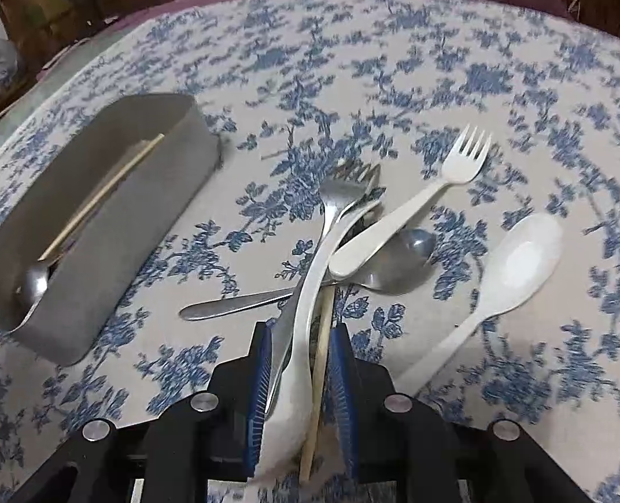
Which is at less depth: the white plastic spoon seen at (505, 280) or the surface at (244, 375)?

The surface at (244, 375)

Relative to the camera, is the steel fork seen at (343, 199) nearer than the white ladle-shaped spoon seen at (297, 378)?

No

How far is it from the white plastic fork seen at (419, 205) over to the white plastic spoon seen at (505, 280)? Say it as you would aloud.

Seven centimetres

